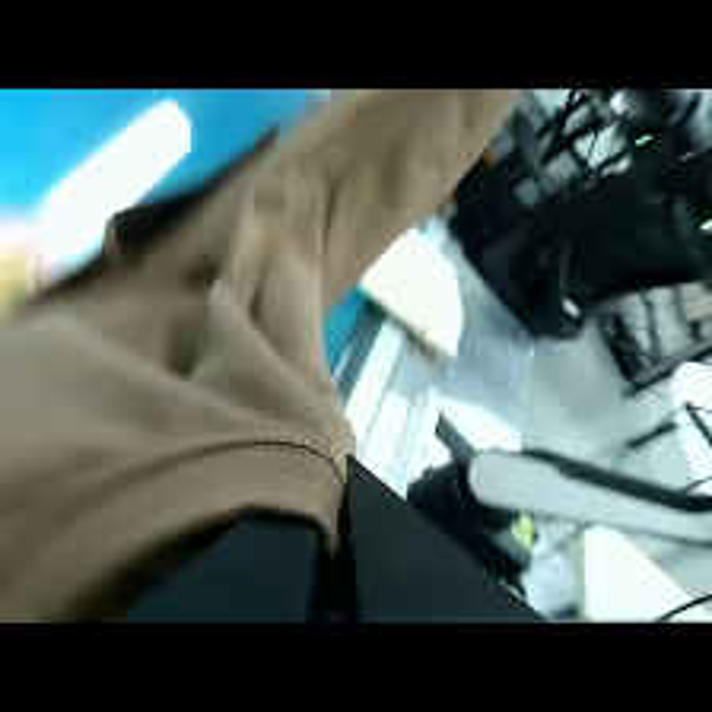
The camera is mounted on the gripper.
Question: Looking at this photo, what's the depth of the spot at (20, 163)?
Answer: That's 69.2 cm.

Question: Which one's nearer, the spot at (61, 119) or the spot at (243, 135)?
Answer: The spot at (61, 119) is closest.

Question: 200 cm: is the spot at (125, 170) farther than that from the camera? Write 1 for yes and 0 for no.
Answer: 0

Question: Under 160 cm from the camera, the spot at (548, 459)? Write 1 for yes and 0 for no.
Answer: 1

Question: The spot at (662, 319) is how far from the camera?
Answer: It's about 425.4 cm away.

